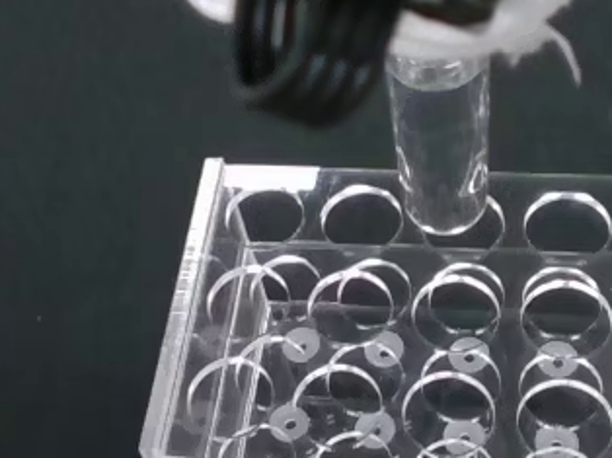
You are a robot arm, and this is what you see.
How far back from the lens is the spot at pixel (x=242, y=402) in centimetres? Tell me briefly.
It's 31.5 centimetres away.

How far off is the spot at pixel (x=544, y=219) from whoever took this picture in centimetres? Tell me briefly.
Roughly 35.5 centimetres from the viewpoint.

Depth comparison between the spot at pixel (x=552, y=295) and the spot at pixel (x=180, y=441): which is farther? Tell me briefly.
The spot at pixel (x=552, y=295).

dist the spot at pixel (x=544, y=219) to the spot at pixel (x=242, y=402) in centimetres? Tell me briefly.
Somewhere around 10.7 centimetres.

Can you tell how far the spot at pixel (x=303, y=369) is from the camera in centimetres? Tell me briefly.
The camera is 33.3 centimetres from the spot at pixel (x=303, y=369).

i need the depth for the spot at pixel (x=303, y=447)
Measure in centimetres. Tell me briefly.
Roughly 32.1 centimetres from the viewpoint.

